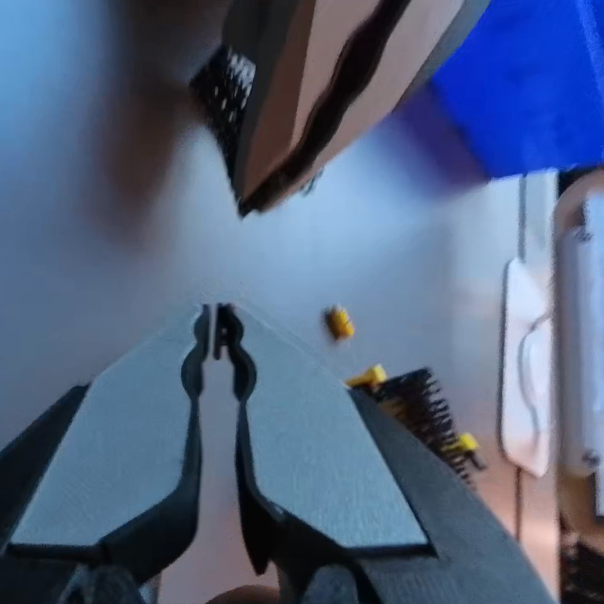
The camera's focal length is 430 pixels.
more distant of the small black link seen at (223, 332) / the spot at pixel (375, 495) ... The small black link seen at (223, 332)
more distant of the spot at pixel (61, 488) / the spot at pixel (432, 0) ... The spot at pixel (432, 0)
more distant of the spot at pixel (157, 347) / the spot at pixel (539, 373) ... The spot at pixel (539, 373)
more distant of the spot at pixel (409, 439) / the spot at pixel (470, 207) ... The spot at pixel (470, 207)
